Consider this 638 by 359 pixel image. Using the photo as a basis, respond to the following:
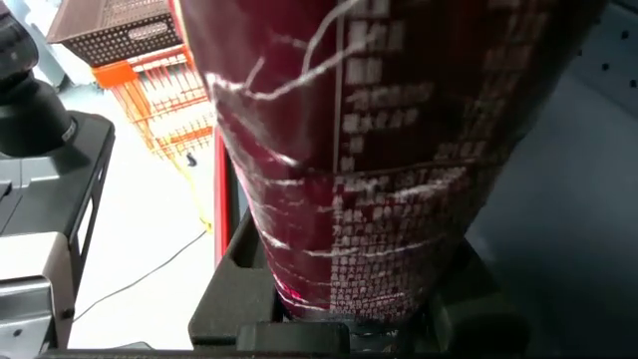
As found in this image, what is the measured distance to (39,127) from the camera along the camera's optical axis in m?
0.35

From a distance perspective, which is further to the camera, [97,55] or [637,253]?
[97,55]

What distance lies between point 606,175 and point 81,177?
485mm

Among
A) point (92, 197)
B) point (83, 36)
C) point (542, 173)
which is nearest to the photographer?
point (542, 173)

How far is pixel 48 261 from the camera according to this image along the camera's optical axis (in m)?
0.29

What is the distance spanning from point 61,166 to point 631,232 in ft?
1.66

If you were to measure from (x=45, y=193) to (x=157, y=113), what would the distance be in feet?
1.56

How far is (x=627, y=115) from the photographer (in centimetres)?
24.6

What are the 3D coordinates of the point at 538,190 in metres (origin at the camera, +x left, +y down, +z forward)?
(-0.153, 0.008, 0.224)

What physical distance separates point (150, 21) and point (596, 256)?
2.328 feet

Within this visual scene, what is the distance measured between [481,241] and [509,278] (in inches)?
1.05

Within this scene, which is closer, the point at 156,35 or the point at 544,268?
the point at 544,268

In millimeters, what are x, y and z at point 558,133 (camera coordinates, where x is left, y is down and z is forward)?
(-195, -38, 260)

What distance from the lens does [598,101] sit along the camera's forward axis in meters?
0.27

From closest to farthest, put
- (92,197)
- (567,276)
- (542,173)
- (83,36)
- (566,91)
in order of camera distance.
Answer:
(567,276) → (542,173) → (566,91) → (92,197) → (83,36)

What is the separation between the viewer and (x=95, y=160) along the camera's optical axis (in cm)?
38.0

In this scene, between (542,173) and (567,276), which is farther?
(542,173)

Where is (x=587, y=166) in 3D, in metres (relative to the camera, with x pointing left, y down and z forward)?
(-0.196, -0.010, 0.234)

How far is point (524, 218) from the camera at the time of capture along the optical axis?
0.21 m

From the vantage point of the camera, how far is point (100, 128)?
1.349ft

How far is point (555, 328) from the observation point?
0.544 feet

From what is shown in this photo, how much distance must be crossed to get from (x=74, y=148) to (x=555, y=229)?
1.550ft

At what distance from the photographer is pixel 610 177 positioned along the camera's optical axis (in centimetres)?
22.5
